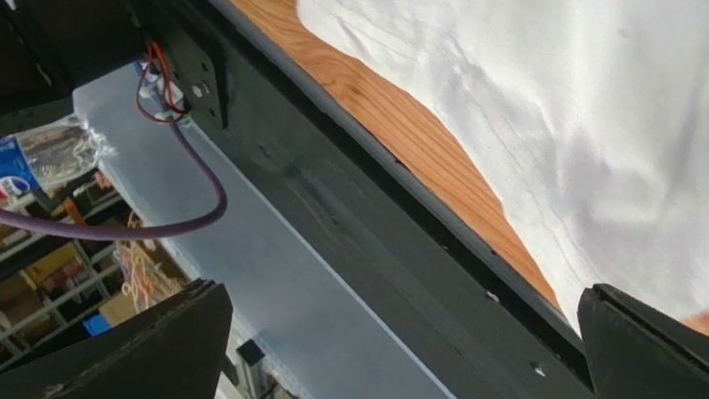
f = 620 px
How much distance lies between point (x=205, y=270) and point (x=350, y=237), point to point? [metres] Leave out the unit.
0.45
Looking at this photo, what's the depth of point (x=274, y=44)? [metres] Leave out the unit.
0.32
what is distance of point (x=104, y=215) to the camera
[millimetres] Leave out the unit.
4172
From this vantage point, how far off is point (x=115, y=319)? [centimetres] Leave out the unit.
399
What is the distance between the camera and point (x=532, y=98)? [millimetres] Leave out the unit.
197
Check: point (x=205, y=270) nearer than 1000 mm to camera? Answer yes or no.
yes
